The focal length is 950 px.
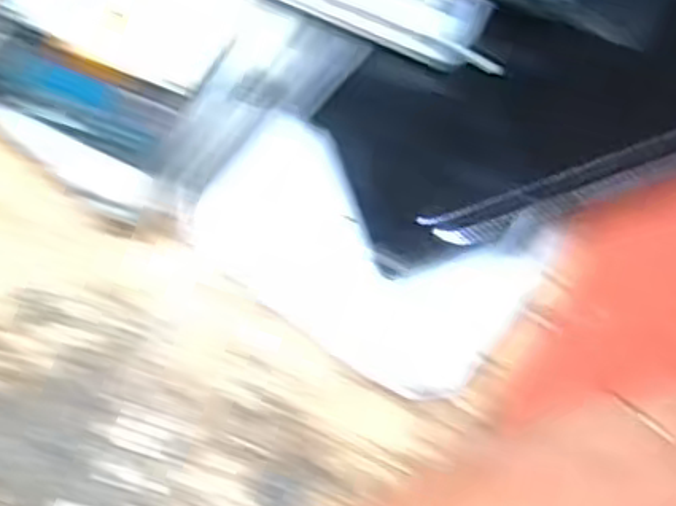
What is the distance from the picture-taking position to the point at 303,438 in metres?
0.29

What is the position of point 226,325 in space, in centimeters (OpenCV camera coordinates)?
(-3.4, 2.2, 29.5)

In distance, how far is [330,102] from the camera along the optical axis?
1.021 ft

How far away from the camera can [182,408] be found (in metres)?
0.29

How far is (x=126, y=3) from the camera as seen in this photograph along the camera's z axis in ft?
1.01

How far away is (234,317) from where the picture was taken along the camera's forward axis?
29.6 cm

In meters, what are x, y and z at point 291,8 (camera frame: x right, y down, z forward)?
(-0.015, -0.081, 0.313)

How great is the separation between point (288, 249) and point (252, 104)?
0.163 feet

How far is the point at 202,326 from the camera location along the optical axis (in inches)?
11.62

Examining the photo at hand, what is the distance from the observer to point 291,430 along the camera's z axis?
0.29 meters

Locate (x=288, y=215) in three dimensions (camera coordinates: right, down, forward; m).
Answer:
(-0.016, -0.012, 0.303)

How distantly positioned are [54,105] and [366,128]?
0.328 ft

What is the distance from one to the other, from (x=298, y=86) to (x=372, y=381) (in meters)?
0.10

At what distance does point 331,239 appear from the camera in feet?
0.99

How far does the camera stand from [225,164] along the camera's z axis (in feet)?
1.00

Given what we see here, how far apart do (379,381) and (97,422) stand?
86 mm

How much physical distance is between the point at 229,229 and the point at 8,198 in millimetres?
73

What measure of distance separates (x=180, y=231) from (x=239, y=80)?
54mm
